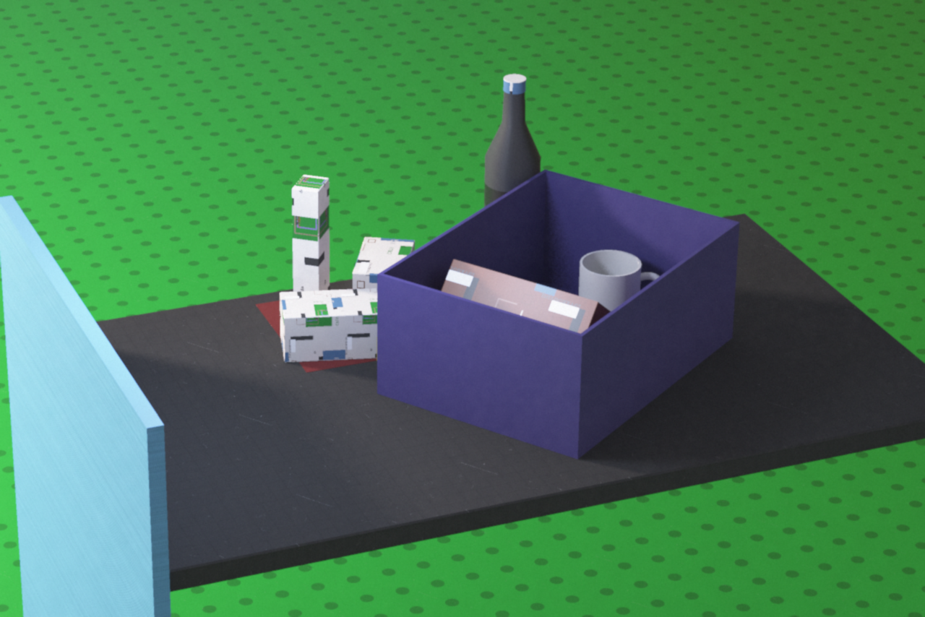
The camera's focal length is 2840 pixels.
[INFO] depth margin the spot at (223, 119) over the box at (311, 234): 2.39 metres
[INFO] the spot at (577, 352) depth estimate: 3.43 metres
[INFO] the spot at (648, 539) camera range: 4.59 metres
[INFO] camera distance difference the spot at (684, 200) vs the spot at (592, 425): 2.28 metres
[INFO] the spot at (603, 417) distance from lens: 3.52 metres
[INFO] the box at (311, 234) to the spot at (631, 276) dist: 0.43 metres
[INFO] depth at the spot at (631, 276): 3.74 metres
